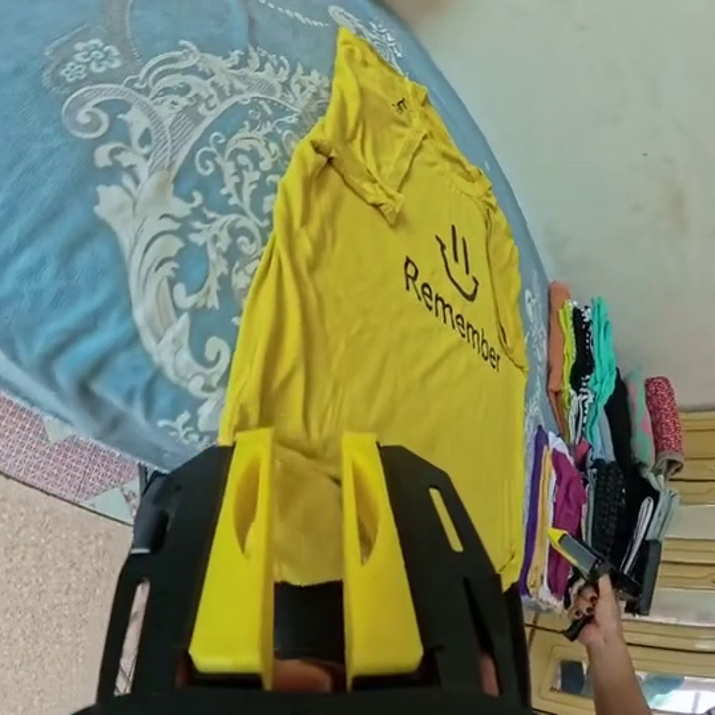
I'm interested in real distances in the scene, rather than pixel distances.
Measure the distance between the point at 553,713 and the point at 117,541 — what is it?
7.186ft

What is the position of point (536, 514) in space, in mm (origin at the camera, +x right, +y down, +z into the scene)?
(486, 387, 868)

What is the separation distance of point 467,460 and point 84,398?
0.554 metres

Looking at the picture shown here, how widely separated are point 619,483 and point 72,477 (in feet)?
5.897

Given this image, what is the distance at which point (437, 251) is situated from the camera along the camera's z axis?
623mm

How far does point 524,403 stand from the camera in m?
0.918

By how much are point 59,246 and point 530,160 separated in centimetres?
134.4

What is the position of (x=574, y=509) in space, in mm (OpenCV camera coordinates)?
(681, 421, 976)

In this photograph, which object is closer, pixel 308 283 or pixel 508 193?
pixel 308 283

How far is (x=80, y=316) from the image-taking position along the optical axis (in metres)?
0.203

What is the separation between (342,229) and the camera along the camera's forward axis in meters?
0.432

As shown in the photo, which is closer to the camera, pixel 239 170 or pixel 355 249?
pixel 239 170

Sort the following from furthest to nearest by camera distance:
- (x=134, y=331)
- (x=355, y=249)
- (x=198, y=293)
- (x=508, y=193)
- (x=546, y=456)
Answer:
1. (x=508, y=193)
2. (x=546, y=456)
3. (x=355, y=249)
4. (x=198, y=293)
5. (x=134, y=331)

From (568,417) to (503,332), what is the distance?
1.989 ft

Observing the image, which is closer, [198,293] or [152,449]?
[198,293]

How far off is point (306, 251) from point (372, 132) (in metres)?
0.294

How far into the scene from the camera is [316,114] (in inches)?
17.68

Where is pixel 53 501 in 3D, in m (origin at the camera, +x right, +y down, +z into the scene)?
(-0.647, 0.276, 0.578)

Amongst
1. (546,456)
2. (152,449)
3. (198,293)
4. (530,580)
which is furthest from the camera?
(546,456)

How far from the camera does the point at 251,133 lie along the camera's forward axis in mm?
351

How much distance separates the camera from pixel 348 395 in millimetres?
376

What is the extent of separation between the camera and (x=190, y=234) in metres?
0.275

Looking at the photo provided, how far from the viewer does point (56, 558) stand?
0.546 metres
